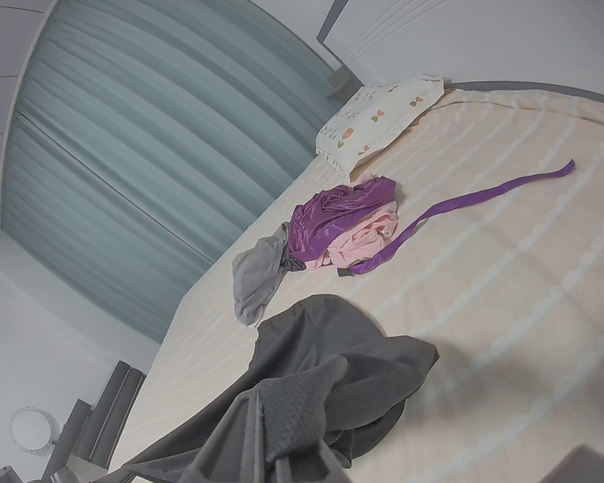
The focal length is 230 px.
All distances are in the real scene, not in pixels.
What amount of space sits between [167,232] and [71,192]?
1.045 meters

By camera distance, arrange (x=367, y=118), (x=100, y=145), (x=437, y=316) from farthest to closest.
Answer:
1. (x=100, y=145)
2. (x=367, y=118)
3. (x=437, y=316)

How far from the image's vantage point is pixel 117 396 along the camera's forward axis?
63.25 inches

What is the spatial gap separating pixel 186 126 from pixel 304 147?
82.9 cm

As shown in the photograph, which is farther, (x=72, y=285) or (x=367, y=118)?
(x=72, y=285)

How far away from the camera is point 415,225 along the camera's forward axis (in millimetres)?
392

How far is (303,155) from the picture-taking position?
5.248 ft

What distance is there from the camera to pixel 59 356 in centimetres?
148.1

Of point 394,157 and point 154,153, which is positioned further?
point 154,153

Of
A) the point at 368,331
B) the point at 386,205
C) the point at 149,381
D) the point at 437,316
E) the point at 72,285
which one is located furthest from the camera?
the point at 72,285

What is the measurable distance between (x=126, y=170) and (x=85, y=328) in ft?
6.312

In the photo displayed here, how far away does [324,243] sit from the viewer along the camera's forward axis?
1.634 ft

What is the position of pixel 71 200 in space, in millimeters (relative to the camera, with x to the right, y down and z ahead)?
(-2056, -473, 1452)

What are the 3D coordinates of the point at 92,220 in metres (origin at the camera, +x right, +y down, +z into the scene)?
(-1.898, -0.267, 1.576)

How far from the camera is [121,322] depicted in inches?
85.60

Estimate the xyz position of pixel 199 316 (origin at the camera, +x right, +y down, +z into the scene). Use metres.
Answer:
(-0.493, 0.361, 0.994)

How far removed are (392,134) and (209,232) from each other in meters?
1.537

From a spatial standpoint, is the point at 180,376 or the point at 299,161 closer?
the point at 180,376

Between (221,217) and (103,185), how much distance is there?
1.077m

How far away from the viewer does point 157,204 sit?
161.8 cm

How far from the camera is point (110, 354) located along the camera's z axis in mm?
1843

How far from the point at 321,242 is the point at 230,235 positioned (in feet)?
4.774

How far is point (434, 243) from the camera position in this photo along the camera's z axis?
0.350 m
